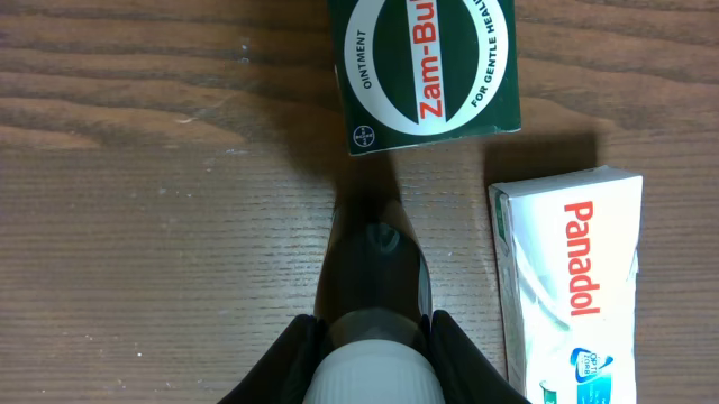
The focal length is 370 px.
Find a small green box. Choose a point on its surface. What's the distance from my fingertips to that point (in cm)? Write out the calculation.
Where the fingertips would meet: at (359, 332), depth ~ 9.5 cm
Small green box: at (425, 51), depth ~ 12.2 cm
Ahead = object depth - fingertip depth = 12.2 - 9.5 = 2.7 cm
Right of the fingertips ~ 2.2 cm
Down from the fingertips ~ -8.5 cm
Total distance = sqrt(ahead**2 + right**2 + down**2) = sqrt(2.7**2 + 2.2**2 + (-8.5)**2) = 9.2 cm
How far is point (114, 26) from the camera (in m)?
0.140
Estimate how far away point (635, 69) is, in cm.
15.1
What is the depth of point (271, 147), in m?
0.154
